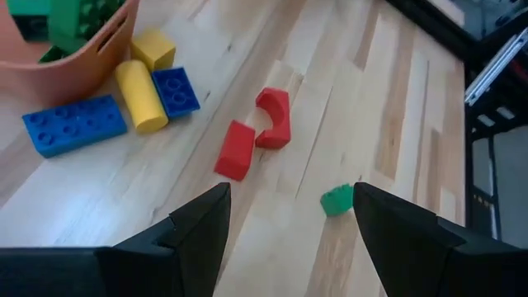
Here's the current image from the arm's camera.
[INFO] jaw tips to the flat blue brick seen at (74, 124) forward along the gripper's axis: 11.1cm
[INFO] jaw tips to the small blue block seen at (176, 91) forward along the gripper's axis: 16.5cm
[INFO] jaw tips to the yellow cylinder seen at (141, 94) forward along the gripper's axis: 14.1cm
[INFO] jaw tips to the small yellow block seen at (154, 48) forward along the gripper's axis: 17.4cm
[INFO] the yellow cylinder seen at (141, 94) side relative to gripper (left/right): left
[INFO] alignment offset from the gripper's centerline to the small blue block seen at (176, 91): 9.8cm to the left, 2.2cm up
